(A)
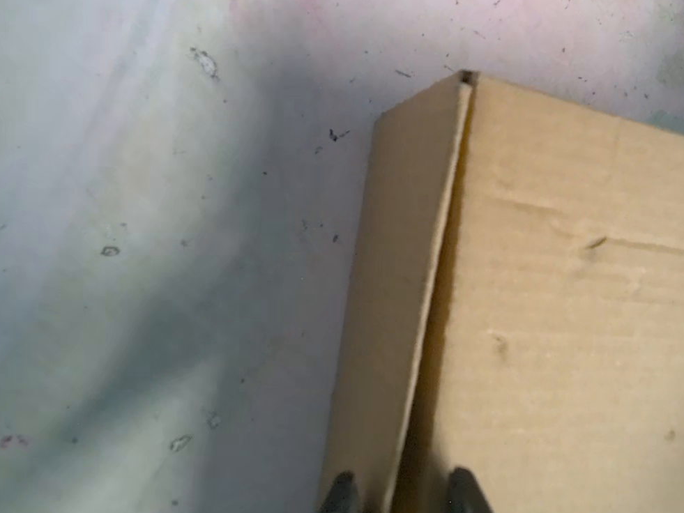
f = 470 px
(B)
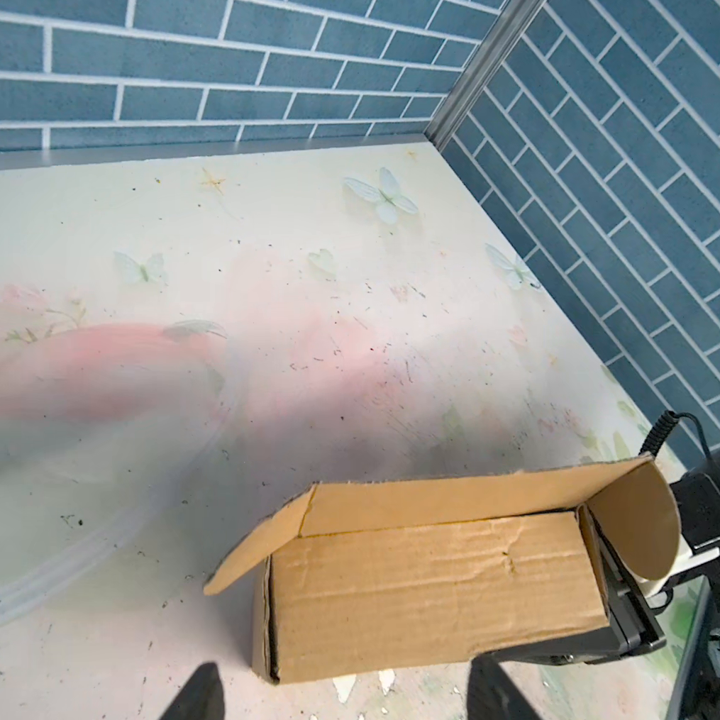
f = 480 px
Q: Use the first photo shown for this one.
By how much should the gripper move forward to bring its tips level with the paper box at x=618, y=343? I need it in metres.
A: 0.029
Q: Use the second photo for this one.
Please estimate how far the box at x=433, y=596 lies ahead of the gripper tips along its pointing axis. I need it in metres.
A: 0.114
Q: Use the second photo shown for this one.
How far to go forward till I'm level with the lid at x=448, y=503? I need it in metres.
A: 0.126
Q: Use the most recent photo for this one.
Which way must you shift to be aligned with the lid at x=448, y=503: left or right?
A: right
